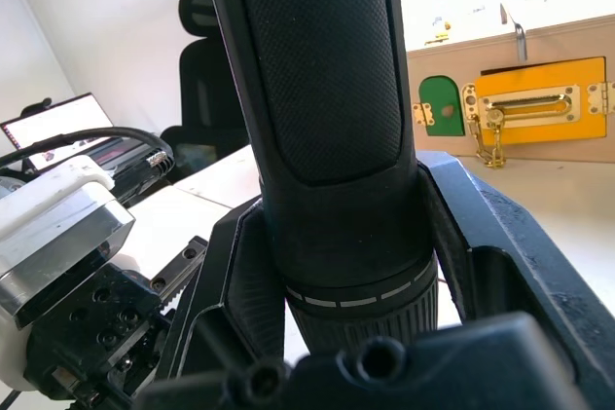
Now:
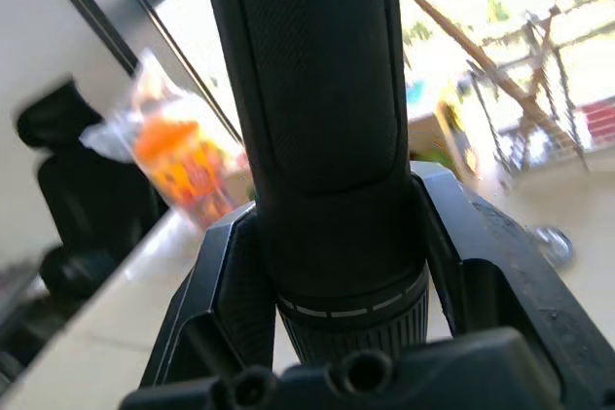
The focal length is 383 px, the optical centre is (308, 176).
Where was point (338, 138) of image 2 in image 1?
moved
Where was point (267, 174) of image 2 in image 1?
on the gripper
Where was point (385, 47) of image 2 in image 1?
on the gripper
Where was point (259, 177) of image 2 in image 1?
on the gripper
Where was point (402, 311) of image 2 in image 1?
on the gripper
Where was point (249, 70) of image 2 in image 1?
on the gripper
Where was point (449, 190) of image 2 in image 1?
on the gripper
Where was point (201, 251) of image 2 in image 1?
on the gripper
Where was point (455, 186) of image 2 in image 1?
on the gripper
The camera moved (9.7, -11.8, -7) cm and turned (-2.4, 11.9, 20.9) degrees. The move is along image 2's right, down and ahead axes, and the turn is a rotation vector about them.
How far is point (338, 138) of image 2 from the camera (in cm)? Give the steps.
Same point in image 1: it moved, so can't triangulate
Depth by eye: about 6.7 cm
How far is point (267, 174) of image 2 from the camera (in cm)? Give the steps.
Same point in image 1: it moves with the camera, so can't triangulate
Depth by eye: about 7.3 cm
